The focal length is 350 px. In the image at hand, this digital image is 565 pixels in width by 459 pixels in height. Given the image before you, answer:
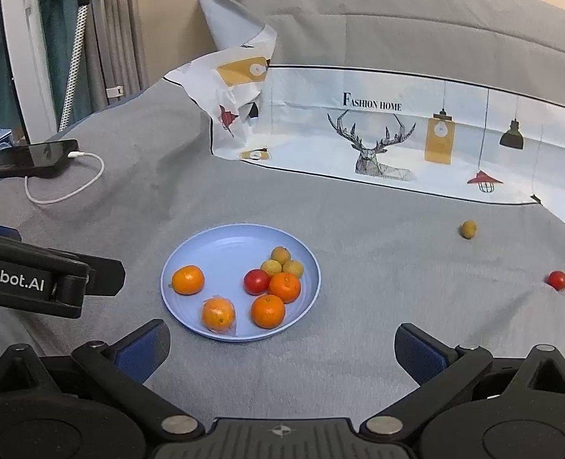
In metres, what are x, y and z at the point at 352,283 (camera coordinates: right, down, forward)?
(0.090, 0.069, 0.436)

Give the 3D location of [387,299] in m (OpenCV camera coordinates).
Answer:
(0.129, 0.086, 0.412)

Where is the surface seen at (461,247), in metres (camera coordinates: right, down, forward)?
(0.273, 0.025, 0.483)

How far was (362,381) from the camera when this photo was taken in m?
0.32

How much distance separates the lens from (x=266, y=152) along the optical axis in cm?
71.5

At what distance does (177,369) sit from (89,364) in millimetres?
287

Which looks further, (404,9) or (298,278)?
(404,9)

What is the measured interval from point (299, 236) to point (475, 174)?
0.41 meters

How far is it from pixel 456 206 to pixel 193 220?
452 millimetres

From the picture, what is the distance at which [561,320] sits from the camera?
13.89 inches

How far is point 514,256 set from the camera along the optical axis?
461 millimetres

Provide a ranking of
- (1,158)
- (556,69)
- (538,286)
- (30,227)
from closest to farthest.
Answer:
(30,227), (1,158), (538,286), (556,69)

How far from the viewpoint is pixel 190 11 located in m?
0.88

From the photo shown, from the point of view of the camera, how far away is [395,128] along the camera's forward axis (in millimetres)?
691

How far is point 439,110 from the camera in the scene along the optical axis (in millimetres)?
638

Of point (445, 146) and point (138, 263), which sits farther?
point (445, 146)

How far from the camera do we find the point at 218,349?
1.154 feet

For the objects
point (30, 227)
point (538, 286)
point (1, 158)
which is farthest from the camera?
point (538, 286)

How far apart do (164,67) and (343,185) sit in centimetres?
78.2

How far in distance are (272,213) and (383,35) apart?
0.44 m

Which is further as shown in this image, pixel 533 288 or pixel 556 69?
pixel 556 69

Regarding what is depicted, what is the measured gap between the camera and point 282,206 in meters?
0.57

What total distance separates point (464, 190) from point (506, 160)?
150 millimetres
